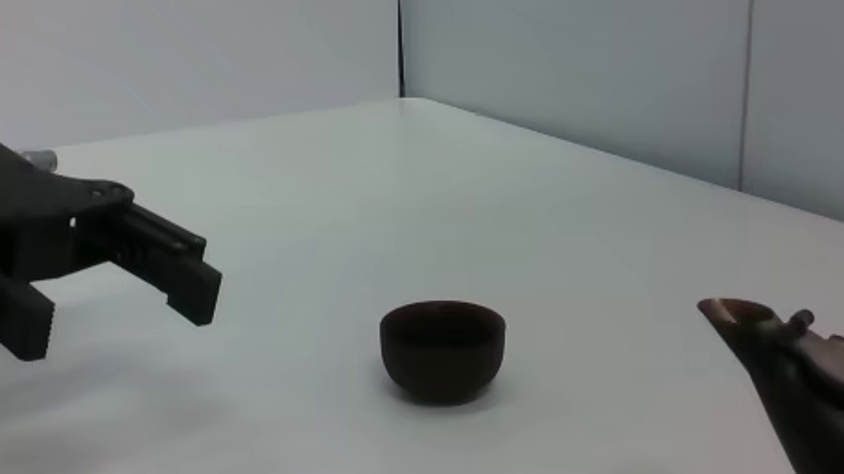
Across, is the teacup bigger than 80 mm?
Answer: nope
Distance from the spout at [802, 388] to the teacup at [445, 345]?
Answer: 192 mm
